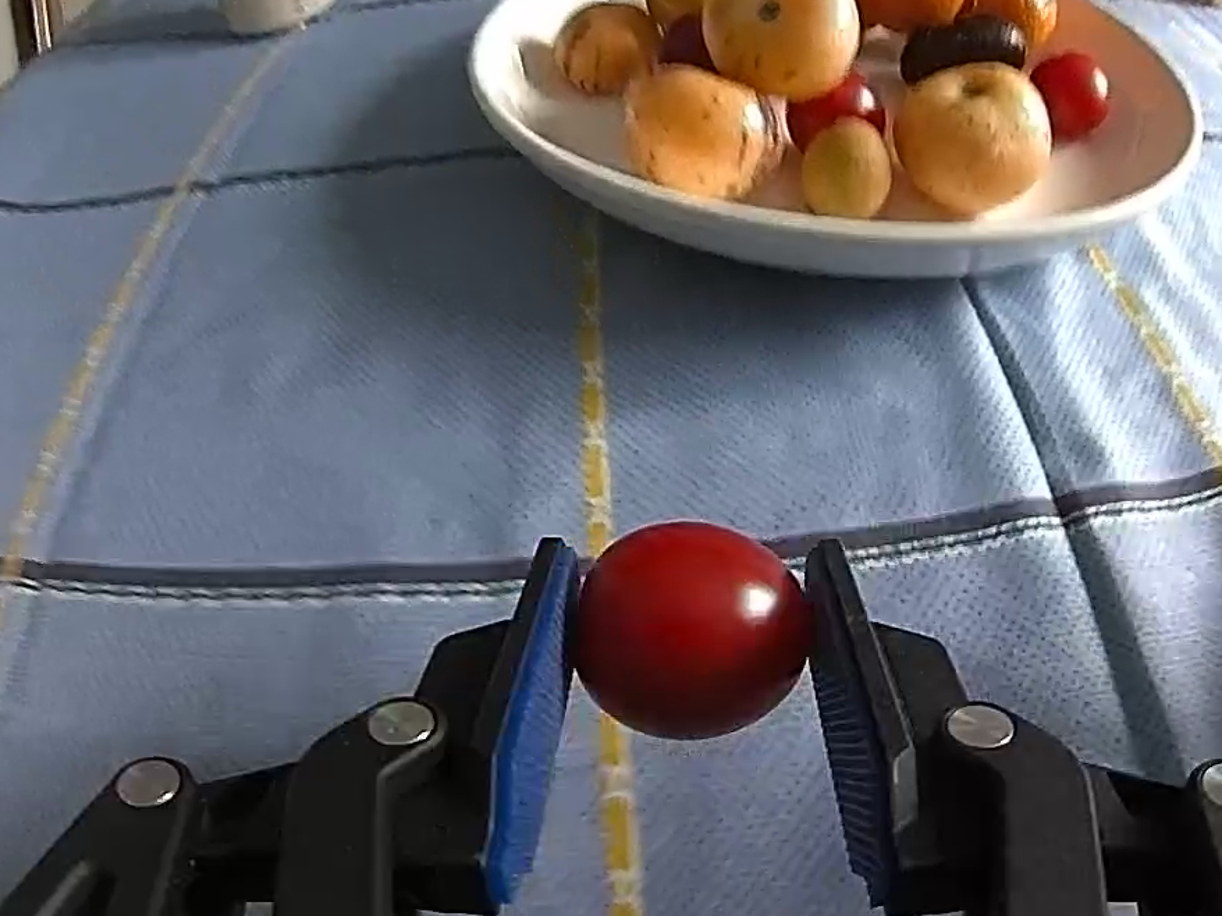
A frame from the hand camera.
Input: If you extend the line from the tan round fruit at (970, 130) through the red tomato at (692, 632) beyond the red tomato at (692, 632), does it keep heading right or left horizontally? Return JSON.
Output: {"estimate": "left"}
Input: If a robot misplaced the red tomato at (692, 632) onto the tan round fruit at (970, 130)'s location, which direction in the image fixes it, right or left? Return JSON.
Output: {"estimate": "left"}
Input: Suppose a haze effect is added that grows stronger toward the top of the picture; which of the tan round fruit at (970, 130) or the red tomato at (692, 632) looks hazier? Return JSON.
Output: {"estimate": "the tan round fruit"}
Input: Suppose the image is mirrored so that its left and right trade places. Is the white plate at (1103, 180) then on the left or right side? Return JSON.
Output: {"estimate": "left"}
